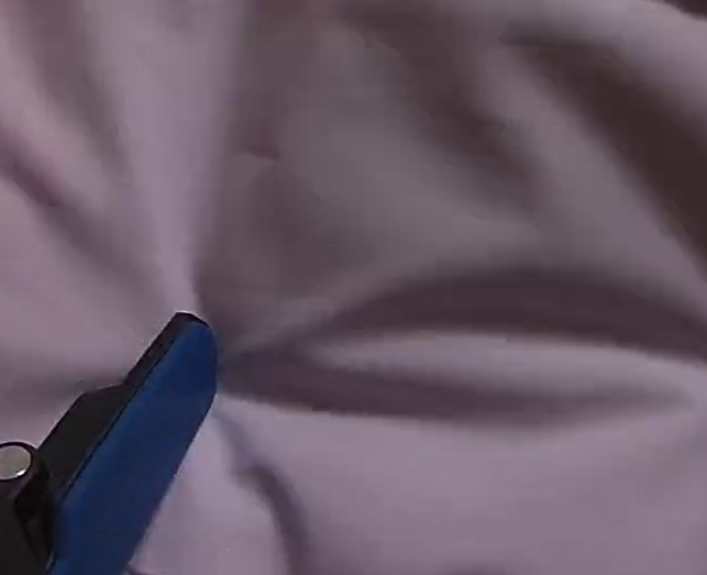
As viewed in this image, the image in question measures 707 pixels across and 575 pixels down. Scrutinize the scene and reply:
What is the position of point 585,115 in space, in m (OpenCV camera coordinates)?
(0.039, -0.028, 0.106)

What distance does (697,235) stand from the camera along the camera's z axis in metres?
0.103

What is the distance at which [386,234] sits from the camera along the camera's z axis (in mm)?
113

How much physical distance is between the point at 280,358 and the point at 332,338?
1.0 centimetres

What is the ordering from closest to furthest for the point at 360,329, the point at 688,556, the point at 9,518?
the point at 9,518 → the point at 688,556 → the point at 360,329

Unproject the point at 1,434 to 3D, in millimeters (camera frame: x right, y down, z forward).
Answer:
(-68, 32, 117)

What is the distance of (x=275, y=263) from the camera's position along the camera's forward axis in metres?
0.120

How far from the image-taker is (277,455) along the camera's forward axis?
0.114 meters

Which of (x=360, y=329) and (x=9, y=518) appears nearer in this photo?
(x=9, y=518)

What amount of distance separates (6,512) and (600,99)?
0.107 metres

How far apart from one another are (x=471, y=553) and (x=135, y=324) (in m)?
0.071

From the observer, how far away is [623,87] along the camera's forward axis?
0.104m

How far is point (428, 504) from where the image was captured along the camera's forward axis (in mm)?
105

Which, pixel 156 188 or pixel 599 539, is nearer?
pixel 599 539

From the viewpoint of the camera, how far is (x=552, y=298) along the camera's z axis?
10.7 cm

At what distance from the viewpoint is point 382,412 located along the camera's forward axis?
0.114m

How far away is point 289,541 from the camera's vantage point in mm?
108

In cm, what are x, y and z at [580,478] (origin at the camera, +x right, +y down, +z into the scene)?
(3.4, 3.2, 10.1)

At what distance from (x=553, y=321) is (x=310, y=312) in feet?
0.135

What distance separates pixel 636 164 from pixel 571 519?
6.0cm

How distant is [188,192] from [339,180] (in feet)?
0.100

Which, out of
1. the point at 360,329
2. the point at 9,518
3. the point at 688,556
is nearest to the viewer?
the point at 9,518

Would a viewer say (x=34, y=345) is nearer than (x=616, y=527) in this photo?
No
